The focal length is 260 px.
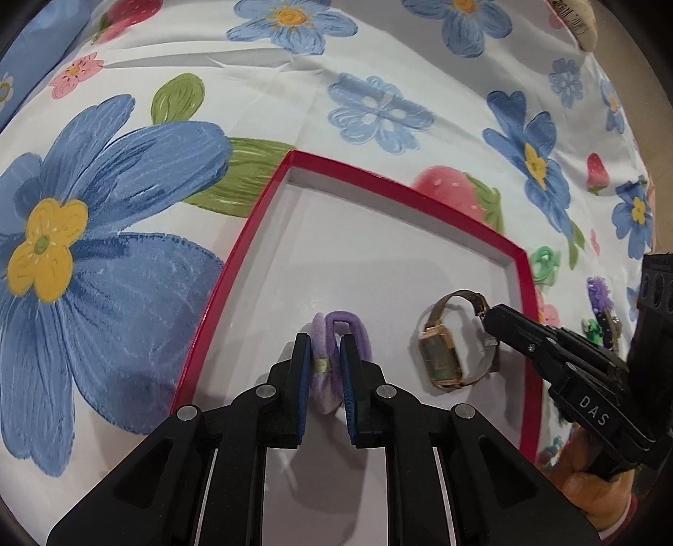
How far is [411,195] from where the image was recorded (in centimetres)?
16.9

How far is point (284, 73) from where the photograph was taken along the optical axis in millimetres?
190

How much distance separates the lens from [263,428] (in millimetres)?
66

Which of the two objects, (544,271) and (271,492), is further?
(544,271)

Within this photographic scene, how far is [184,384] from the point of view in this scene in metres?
0.087

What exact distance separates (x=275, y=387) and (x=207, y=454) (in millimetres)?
33

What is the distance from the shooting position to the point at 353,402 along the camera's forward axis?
0.076m

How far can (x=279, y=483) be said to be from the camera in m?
0.095

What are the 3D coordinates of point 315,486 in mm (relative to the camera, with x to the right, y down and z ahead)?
(-5, 105, 98)

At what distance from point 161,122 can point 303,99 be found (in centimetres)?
12.7

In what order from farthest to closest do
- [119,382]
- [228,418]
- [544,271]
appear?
[544,271]
[119,382]
[228,418]

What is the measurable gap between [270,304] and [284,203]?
0.067m

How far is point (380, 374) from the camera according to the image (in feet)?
0.298

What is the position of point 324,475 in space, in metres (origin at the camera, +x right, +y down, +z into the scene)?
(0.000, 0.099, 0.102)

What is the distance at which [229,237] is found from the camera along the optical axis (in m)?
0.133

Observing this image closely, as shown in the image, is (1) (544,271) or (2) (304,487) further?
(1) (544,271)

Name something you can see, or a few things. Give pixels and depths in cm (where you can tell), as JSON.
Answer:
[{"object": "soft purple fabric hair tie", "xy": [324, 336]}, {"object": "shallow red-rimmed cardboard box", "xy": [511, 256], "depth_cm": 18.5}]

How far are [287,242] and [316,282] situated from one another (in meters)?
0.029
